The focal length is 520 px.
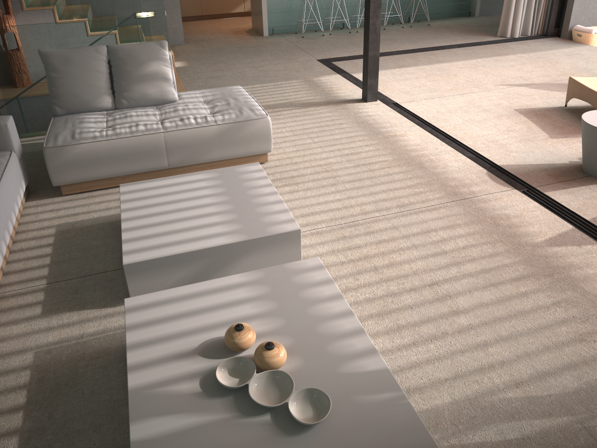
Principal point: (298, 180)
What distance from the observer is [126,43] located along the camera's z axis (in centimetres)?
460

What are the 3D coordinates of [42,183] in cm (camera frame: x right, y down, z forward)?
(-191, 2, 383)

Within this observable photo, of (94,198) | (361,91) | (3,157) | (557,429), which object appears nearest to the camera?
(557,429)

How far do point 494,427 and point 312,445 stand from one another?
29.8 inches

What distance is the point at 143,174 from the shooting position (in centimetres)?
375

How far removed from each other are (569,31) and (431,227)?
6.11 meters

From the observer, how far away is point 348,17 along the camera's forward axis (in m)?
8.95

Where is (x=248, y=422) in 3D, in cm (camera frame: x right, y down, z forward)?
(-16, 78, 167)

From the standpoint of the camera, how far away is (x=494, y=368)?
7.08 feet

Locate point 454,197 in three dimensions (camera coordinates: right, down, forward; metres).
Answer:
(1.05, 0.11, 3.47)

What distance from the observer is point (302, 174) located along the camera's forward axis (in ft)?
12.6

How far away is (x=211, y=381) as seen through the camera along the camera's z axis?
182 cm

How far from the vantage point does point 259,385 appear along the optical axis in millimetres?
1790

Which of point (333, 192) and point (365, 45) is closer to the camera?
point (333, 192)

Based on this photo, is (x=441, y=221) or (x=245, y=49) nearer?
(x=441, y=221)

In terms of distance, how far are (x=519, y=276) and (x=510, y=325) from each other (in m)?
0.40

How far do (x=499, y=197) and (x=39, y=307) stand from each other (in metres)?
2.83

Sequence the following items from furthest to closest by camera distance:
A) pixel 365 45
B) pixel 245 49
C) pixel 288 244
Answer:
pixel 245 49 → pixel 365 45 → pixel 288 244

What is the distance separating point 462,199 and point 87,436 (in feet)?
8.37

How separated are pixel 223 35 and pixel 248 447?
25.6 ft

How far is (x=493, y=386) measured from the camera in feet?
6.80

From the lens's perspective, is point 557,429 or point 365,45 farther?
point 365,45

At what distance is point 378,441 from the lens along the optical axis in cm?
160
